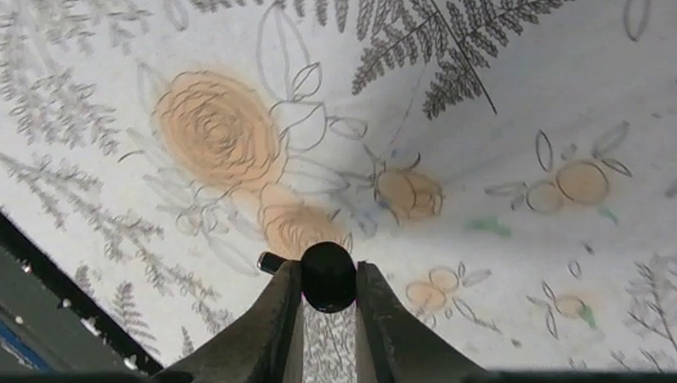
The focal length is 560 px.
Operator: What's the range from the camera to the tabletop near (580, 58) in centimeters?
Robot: 12.0
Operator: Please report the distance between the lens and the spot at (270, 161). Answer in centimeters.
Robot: 16.1
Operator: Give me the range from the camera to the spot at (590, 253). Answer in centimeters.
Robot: 14.7
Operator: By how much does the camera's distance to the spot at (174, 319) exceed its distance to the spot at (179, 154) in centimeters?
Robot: 5.4
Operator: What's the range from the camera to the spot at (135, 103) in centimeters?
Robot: 16.3
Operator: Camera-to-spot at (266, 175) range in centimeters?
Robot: 16.5
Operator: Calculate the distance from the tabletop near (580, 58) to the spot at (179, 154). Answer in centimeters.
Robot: 11.4
